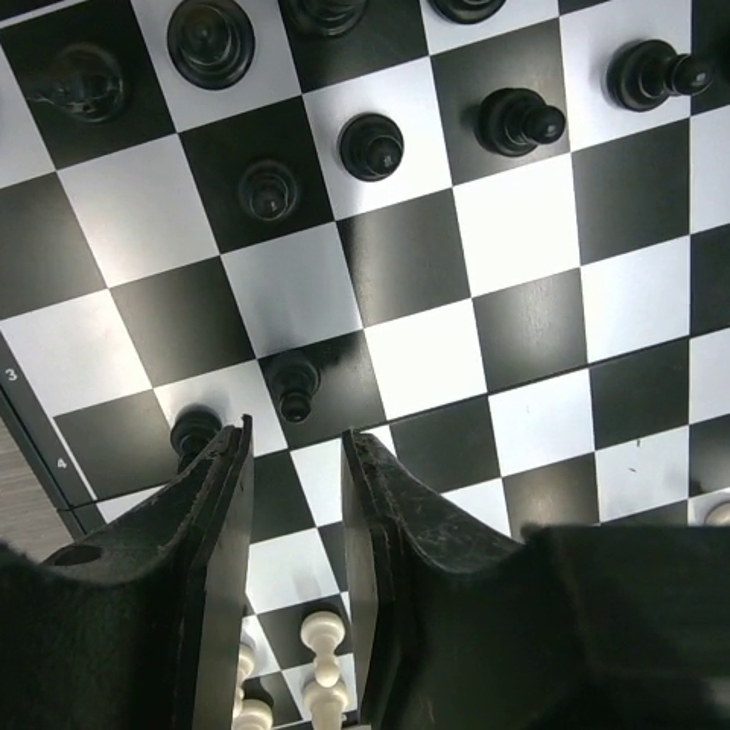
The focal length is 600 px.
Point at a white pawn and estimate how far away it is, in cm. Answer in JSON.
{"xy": [323, 630], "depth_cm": 21.1}
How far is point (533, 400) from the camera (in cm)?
18.3
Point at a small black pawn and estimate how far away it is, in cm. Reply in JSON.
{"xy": [516, 120], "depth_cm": 13.7}
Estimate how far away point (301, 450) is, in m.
0.184
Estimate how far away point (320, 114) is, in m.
0.143
